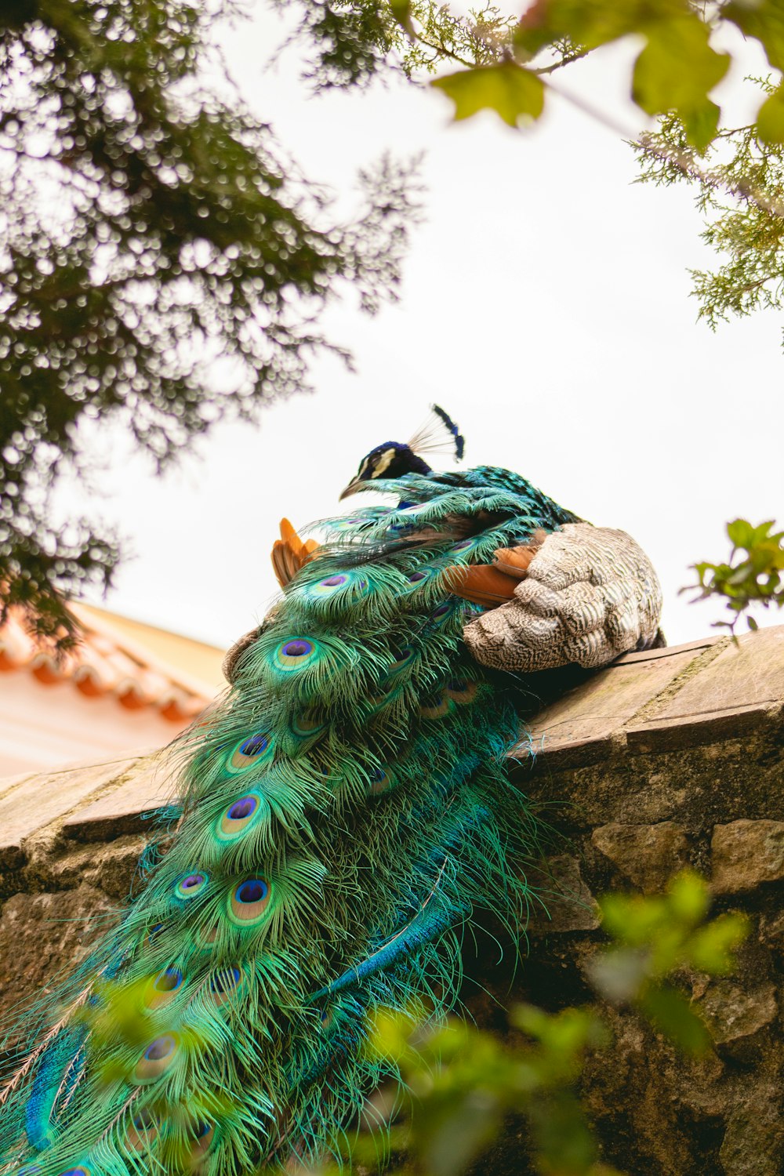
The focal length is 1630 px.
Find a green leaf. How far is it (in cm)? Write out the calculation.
Position in the image: (680, 75)
Endpoints: (668, 20), (698, 150)
Apparent size = sqrt((698 - 668)^2 + (150 - 20)^2) = 133 px
True size ≈ 7.0 cm
Depth = focal length * true size / apparent size = 1630 * 7.0 / 133 = 85.8 cm
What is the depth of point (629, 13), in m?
0.86
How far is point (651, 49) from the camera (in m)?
0.86
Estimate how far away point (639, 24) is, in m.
0.86
